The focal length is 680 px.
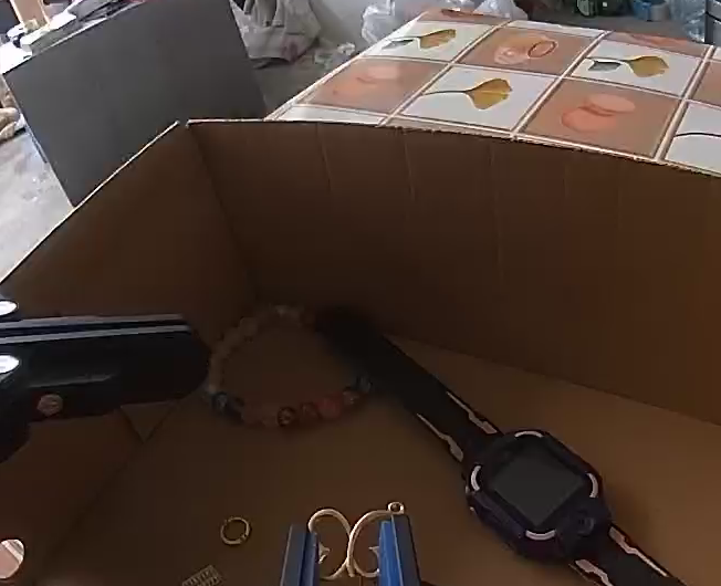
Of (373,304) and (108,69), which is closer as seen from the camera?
(373,304)

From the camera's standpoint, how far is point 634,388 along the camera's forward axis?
0.867 feet

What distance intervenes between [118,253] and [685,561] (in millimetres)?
260

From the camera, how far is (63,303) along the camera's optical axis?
0.262m

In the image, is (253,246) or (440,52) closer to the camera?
(253,246)

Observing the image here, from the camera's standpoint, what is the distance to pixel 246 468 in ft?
0.953

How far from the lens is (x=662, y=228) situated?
8.47 inches

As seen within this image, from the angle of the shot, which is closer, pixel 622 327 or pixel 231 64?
pixel 622 327

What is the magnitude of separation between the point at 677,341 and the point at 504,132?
272 mm

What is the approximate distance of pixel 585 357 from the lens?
10.59 inches

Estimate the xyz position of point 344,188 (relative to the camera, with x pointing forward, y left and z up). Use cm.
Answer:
(28.4, 0.7, 4.4)

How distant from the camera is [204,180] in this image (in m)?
0.318

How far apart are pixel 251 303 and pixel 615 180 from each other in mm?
206

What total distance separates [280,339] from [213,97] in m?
1.488

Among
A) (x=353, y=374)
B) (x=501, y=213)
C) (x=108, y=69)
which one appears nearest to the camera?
(x=501, y=213)

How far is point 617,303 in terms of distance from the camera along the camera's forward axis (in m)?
0.244

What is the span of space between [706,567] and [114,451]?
260 millimetres

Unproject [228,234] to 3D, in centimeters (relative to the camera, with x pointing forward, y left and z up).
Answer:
(33.5, 6.6, 3.0)

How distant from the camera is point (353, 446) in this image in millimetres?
287

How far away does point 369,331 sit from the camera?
0.316m

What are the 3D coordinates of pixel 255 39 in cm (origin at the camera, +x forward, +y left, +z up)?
(199.0, 31.5, 79.2)

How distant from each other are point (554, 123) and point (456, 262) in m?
0.249

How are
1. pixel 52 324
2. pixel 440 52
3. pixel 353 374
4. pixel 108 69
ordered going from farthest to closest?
1. pixel 108 69
2. pixel 440 52
3. pixel 353 374
4. pixel 52 324
